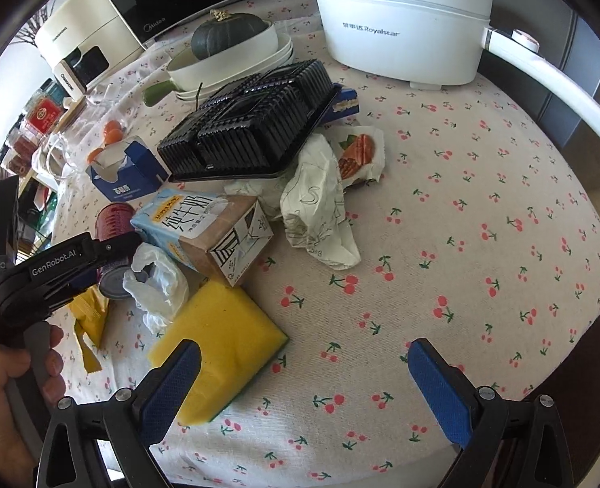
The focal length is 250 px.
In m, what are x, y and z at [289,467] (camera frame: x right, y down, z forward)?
(-0.008, 0.140, 0.111)

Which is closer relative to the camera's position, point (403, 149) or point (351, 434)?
point (351, 434)

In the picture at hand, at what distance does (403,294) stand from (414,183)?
9.0 centimetres

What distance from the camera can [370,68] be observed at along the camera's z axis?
23.1 cm

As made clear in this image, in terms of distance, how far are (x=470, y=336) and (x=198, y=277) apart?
198 mm

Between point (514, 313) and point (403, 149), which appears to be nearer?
point (514, 313)

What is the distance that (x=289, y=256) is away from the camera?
0.171m

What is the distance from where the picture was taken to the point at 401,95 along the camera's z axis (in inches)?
9.01

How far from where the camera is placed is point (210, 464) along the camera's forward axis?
12.1cm

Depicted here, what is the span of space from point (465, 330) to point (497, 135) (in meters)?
0.214

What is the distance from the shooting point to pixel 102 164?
0.699ft

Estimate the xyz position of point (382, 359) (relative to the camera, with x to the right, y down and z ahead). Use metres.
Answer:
(0.049, 0.067, 0.129)

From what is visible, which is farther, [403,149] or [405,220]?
[403,149]

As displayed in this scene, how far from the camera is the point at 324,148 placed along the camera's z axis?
14.0cm

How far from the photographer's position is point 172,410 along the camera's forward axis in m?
0.069

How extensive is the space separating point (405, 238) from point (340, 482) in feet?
0.560

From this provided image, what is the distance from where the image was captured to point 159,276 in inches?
6.18

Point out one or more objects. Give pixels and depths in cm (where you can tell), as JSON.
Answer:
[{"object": "can", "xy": [114, 268], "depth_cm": 15.8}, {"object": "dark squash", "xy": [227, 32]}, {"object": "yellow sponge", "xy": [223, 341], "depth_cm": 12.8}, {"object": "black plastic tray", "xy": [247, 127], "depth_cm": 11.3}, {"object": "white electric pot", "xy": [404, 29]}]
